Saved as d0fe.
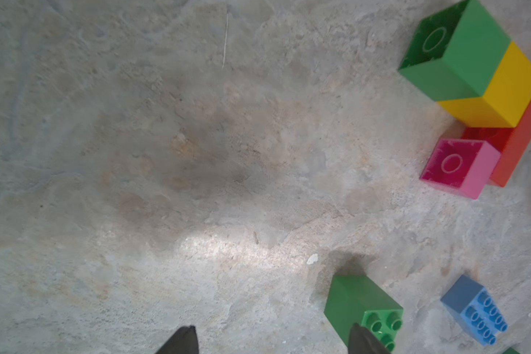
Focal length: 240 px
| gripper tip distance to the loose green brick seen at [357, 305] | 0.081 m. |
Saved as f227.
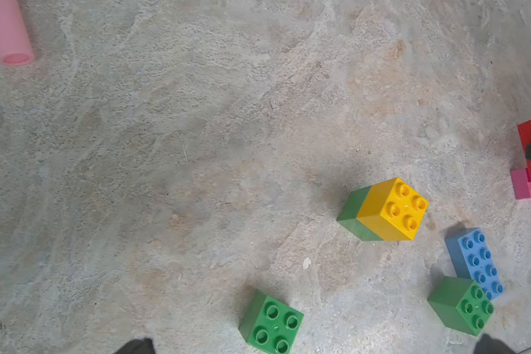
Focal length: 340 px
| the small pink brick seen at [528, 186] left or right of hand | Right. |
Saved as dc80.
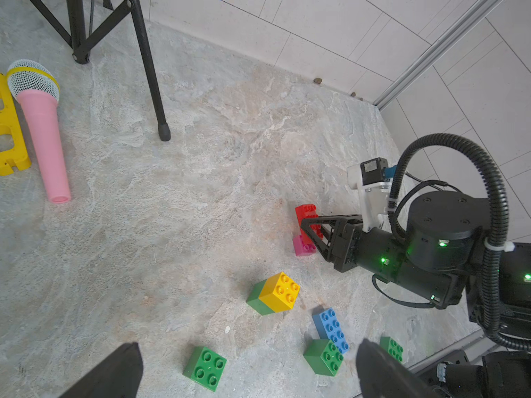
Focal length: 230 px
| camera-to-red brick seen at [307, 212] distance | 0.415 m. |
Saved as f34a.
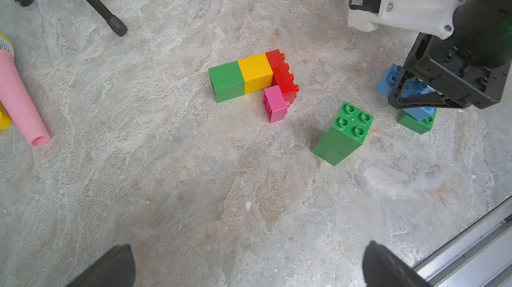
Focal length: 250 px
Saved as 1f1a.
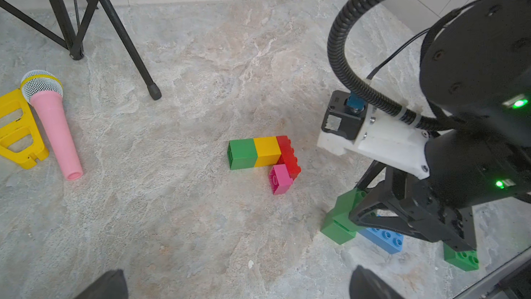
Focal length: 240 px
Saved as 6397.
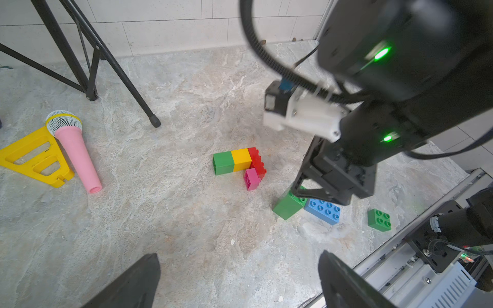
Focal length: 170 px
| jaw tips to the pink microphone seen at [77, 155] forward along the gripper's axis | 0.220 m. |
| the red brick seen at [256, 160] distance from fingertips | 0.269 m. |
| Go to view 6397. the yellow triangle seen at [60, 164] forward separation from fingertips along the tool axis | 0.211 m. |
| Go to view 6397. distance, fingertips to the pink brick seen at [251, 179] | 0.240 m. |
